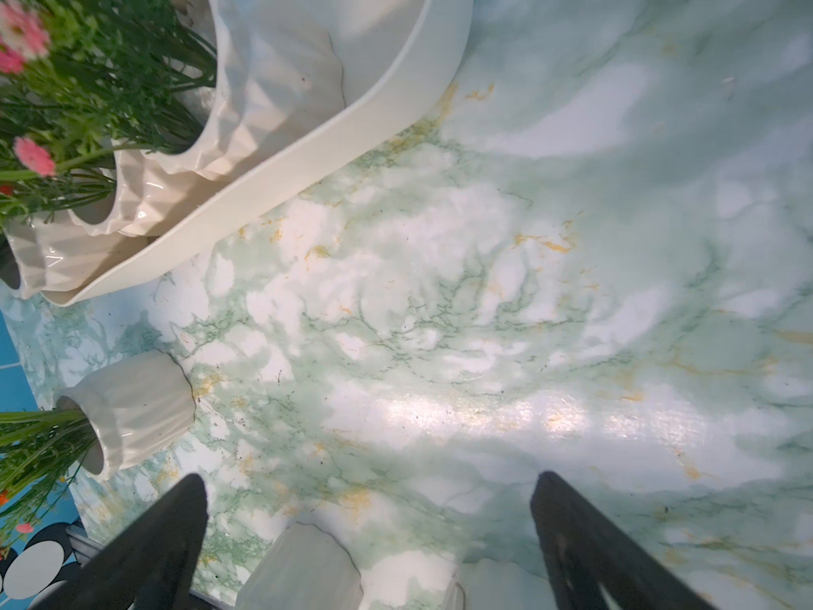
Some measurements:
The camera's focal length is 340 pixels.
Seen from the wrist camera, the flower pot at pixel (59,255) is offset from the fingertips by 21 cm left.
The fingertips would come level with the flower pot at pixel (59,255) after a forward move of 16 cm.
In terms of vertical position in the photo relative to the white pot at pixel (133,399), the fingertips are further down.
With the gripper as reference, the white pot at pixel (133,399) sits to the left.
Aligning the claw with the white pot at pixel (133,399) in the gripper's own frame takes 20 cm left and 12 cm down.
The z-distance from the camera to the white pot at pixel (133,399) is 29 cm.
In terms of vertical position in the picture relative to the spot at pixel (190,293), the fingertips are further down.
